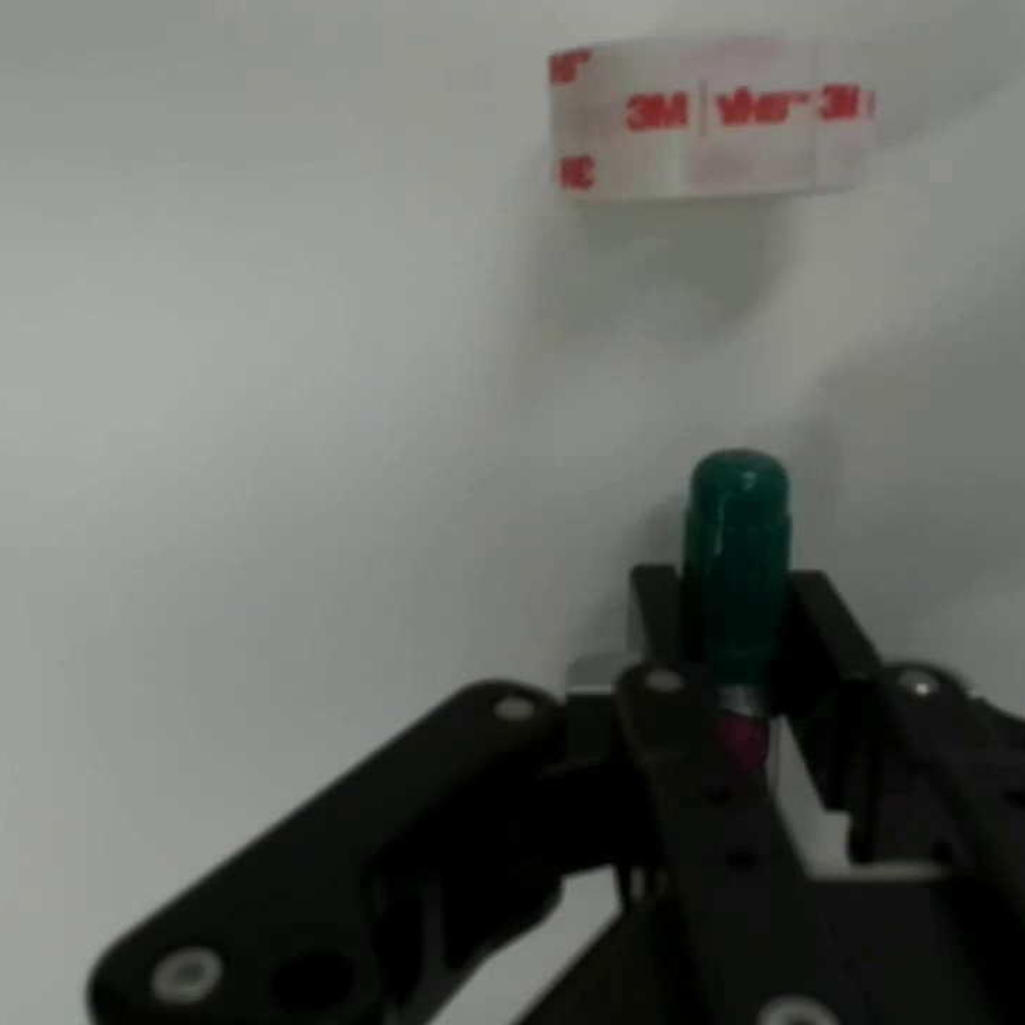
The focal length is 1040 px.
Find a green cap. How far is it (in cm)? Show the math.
Position in the image: (735, 543)
Edges: (737, 450), (737, 686)
Apparent span = 686 − 450 = 236 px
Actual span ≈ 3.8 cm
Depth = focal length × actual span / apparent span = 1040 × 3.8 / 236 = 16.7 cm
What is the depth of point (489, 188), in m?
0.177
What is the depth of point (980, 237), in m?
0.168
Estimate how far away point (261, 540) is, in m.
0.207
